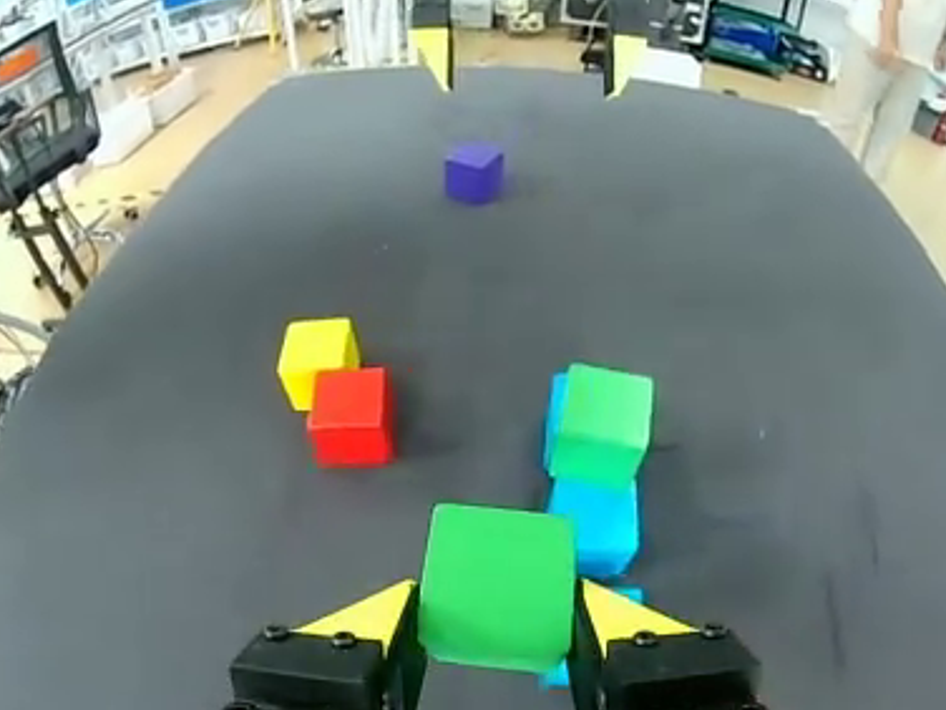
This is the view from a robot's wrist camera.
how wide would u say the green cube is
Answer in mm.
28 mm.
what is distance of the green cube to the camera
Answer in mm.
93 mm.
